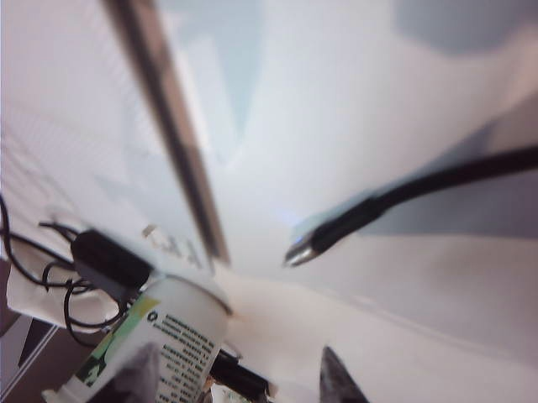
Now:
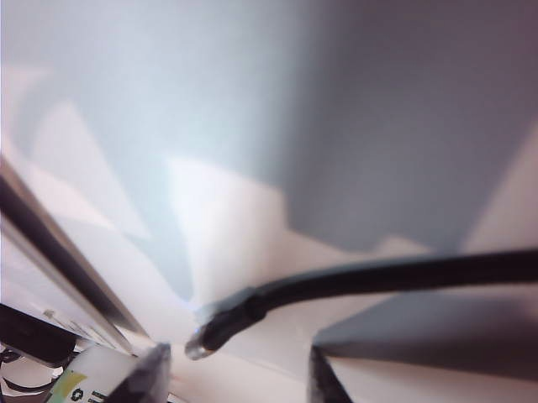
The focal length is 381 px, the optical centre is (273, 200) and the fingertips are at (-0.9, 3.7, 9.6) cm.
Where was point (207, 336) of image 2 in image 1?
[315, 238]
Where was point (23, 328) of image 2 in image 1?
[105, 254]
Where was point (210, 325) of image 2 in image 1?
[319, 229]
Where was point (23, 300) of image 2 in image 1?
[130, 215]
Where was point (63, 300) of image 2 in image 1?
[177, 206]
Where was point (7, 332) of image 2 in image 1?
[90, 256]
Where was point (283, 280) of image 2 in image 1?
[404, 177]
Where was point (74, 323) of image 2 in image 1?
[171, 240]
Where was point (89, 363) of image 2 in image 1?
[162, 290]
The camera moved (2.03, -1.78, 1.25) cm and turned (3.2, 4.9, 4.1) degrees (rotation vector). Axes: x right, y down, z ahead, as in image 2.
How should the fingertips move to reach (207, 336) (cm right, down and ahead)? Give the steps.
Same point in image 1: (315, 238)
Lens distortion: small
Corrected for the turn = (315, 238) rotated by (-3.2, -4.9, -4.1) degrees = (286, 257)
Parallax in x = 286 − 207 = 79 px
Pixels from centre = 286 − 273 = 13 px
Depth = (focal length × move right − pixels from centre × move ahead) / parallax = (381 × 2.03 − 13 × 1.25) / 79 = (773.43 − 16.25) / 79 = 757.18 / 79 = 9.6 cm
Right of the camera = (x − centre x) × depth / focal length = (207 − 273) × 9.6 / 381 = -1.7 cm
Down from the camera = (y − centre y) × depth / focal length = (336 − 200) × 9.6 / 381 = 3.4 cm
Offset = (right, down, depth) − fingertips = (-1.7, 3.4, 9.6) − (-0.9, 3.7, 9.6) = (-0.8, -0.3, 0.0) cm
If I closed now, would that point be between the fingertips? yes
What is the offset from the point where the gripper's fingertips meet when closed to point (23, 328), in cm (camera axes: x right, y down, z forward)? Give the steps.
Same point in image 1: (105, 254)
Lens distortion: small
Corrected for the turn = (105, 254) rotated by (-3.2, -4.9, -4.1) degrees = (68, 292)
Parallax in x = 68 − 23 = 45 px
Pixels from centre = 68 − 273 = -205 px
Depth = (focal length × move right − pixels from centre × move ahead) / parallax = (381 × 2.03 − (-205) × 1.25) / 45 = (773.43 − (-256.25)) / 45 = 1029.68 / 45 = 22.9 cm
Right of the camera = (x − centre x) × depth / focal length = (23 − 273) × 22.9 / 381 = -15.0 cm
Down from the camera = (y − centre y) × depth / focal length = (328 − 200) × 22.9 / 381 = 7.7 cm
Offset = (right, down, depth) − fingertips = (-15.0, 7.7, 22.9) − (-0.9, 3.7, 9.6) = (-14.1, 4.0, 13.3) cm
If I closed now, would that point be between the fingertips? no
